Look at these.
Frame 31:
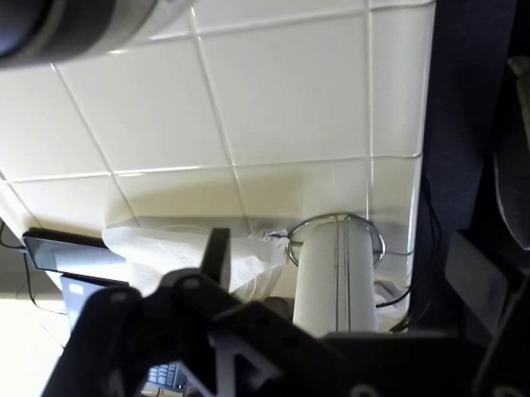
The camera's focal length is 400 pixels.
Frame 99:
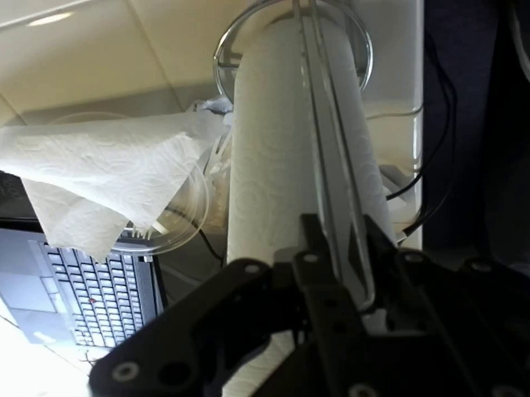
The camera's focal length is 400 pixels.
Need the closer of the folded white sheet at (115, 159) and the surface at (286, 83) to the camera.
The surface at (286, 83)
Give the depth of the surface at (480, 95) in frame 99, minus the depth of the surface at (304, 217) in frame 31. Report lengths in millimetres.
176 mm
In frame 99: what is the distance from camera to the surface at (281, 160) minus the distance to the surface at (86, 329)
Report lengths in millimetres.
-438 mm
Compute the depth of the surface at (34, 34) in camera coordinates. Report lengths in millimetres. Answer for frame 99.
321 mm
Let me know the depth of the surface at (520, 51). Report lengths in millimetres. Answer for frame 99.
571 mm
